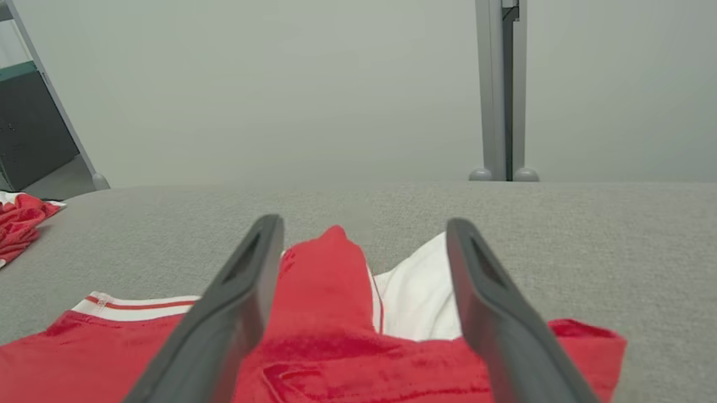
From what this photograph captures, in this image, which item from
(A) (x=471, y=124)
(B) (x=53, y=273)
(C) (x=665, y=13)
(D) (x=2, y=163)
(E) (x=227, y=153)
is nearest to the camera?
(B) (x=53, y=273)

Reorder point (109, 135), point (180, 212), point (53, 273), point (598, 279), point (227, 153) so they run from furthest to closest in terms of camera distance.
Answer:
point (109, 135), point (227, 153), point (180, 212), point (53, 273), point (598, 279)

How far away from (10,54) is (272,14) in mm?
2380

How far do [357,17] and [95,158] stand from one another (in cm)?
77.5

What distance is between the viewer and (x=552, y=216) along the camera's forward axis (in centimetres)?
31.1

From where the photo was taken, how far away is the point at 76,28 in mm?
842

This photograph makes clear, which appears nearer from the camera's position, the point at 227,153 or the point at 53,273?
the point at 53,273

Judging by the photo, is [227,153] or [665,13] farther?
[227,153]

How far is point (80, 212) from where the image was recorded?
522 mm

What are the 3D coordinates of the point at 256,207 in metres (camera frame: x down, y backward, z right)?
(0.005, -0.423, -0.104)

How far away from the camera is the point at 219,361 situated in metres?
0.07

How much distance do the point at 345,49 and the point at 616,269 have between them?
0.53 m

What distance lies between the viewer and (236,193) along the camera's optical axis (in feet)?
1.53

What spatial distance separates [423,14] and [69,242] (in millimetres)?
527

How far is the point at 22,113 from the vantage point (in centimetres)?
180.1

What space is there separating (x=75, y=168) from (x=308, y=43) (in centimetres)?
169.6

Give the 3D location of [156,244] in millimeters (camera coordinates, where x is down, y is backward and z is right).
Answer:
(40, -387, -188)

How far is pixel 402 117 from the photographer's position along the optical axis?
678 mm

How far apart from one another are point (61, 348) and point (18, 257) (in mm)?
225

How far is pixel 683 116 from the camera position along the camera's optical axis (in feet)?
1.73

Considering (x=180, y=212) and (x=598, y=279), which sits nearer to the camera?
(x=598, y=279)

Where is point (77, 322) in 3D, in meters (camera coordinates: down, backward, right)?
(0.084, -0.287, -0.196)

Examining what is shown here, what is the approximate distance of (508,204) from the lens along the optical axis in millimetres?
339
